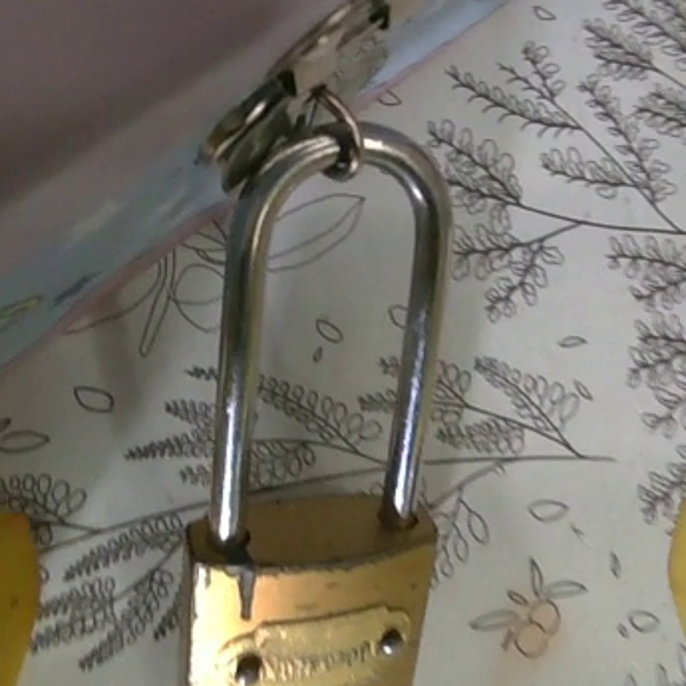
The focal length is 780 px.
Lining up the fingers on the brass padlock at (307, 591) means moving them 0.005 m to the left and 0.001 m down.
